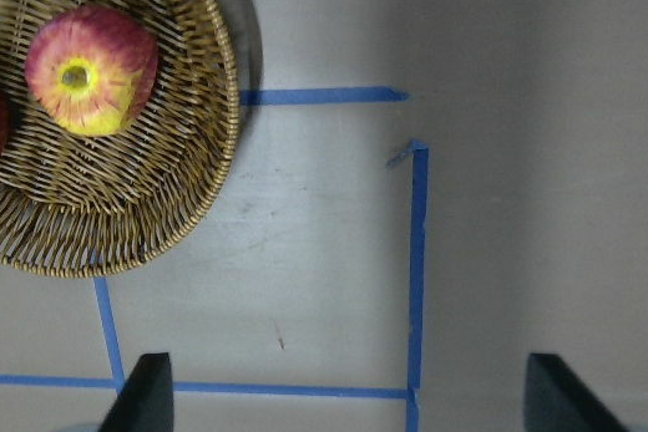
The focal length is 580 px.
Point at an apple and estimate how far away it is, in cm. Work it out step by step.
Location: (92, 59)
Edges: (62, 125), (119, 12)
Size in the image = √((119 - 62)² + (125 - 12)²) = 127 px
Physical size ≈ 7.0 cm
Depth = focal length · physical size / size in the image = 580 · 7.0 / 127 = 32.0 cm
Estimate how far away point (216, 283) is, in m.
0.43
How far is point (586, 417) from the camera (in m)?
0.12
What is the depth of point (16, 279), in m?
0.45
